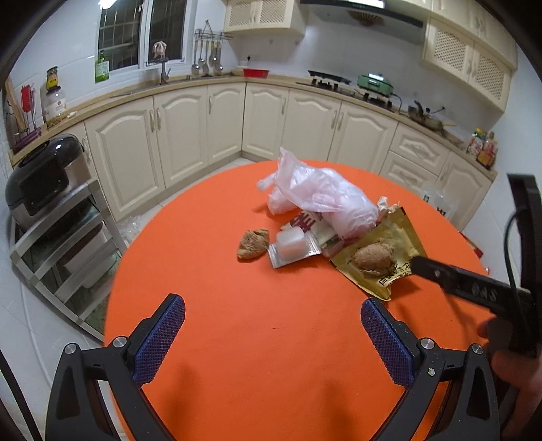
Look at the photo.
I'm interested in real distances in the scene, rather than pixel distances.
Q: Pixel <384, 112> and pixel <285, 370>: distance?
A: 153.1 centimetres.
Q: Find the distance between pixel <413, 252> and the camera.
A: 22.9 centimetres.
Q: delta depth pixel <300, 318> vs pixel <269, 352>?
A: 2.7 centimetres.
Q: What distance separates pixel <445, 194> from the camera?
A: 115.6 centimetres.
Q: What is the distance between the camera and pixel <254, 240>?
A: 24.3 centimetres.
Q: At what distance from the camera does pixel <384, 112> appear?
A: 111.8 centimetres.
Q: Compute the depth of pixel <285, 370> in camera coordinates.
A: 16.1 centimetres.
